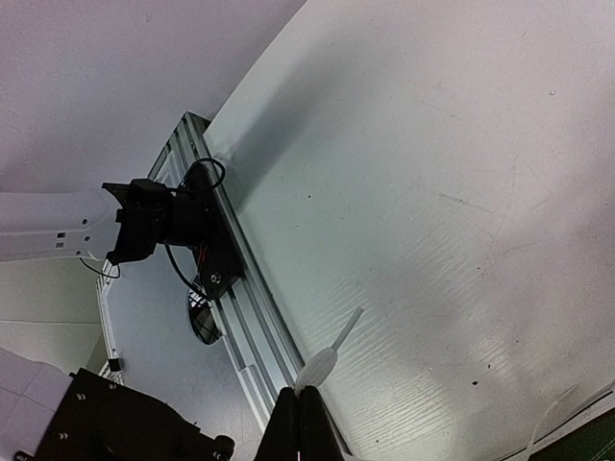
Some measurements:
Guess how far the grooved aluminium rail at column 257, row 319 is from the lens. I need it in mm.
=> 354 mm, roughly.
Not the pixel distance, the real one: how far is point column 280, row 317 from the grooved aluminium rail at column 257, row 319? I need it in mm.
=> The distance is about 28 mm.
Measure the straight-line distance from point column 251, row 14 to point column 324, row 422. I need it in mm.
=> The distance is about 484 mm.
